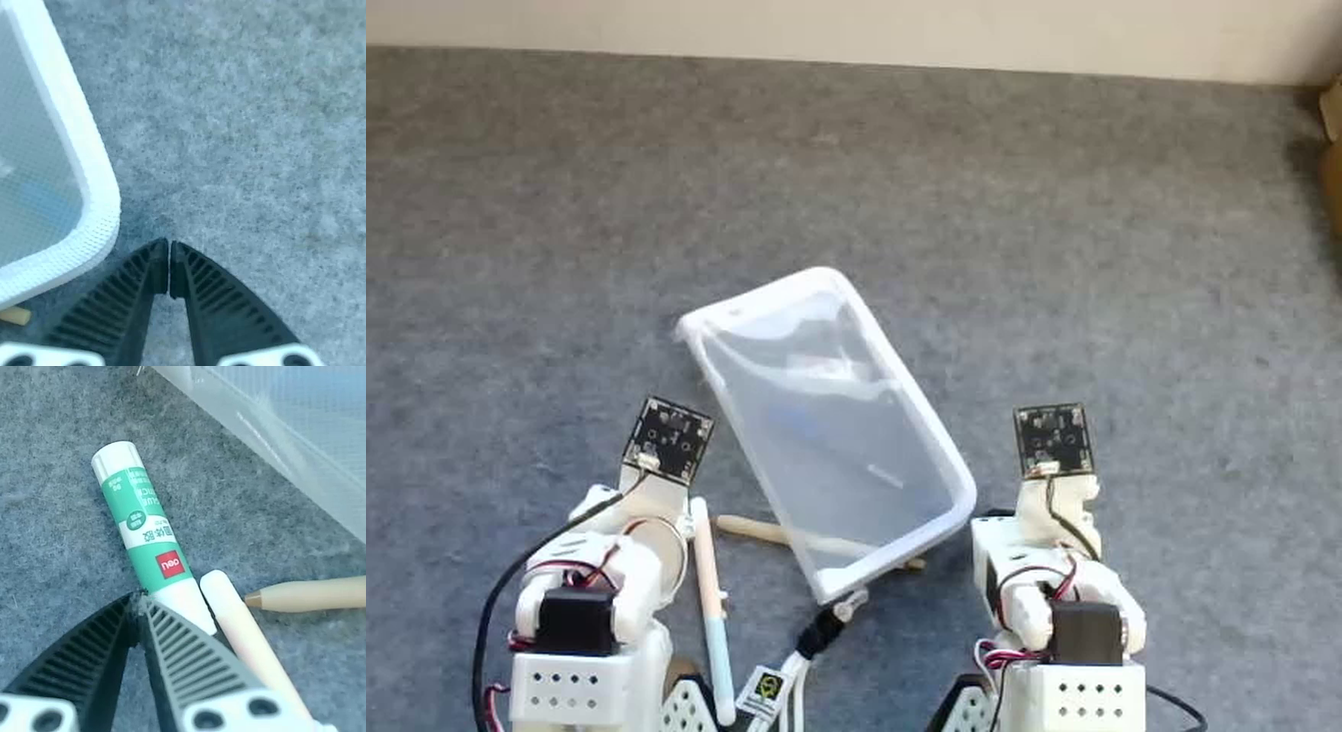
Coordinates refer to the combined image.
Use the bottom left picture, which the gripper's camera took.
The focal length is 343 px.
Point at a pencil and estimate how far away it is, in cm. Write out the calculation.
Position in the image: (323, 592)
Opposite edges: (317, 580), (319, 610)
Apparent size = √((319 - 317)² + (610 - 580)²) = 30 px
Actual size ≈ 1.0 cm
Depth = focal length × actual size / apparent size = 343 × 1.0 / 30 = 11.4 cm
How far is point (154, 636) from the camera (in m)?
0.102
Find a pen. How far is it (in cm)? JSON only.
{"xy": [247, 640], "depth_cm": 11.8}
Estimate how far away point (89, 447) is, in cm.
15.2
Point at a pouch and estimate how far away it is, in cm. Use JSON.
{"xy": [301, 435], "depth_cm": 13.1}
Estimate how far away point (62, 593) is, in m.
0.147
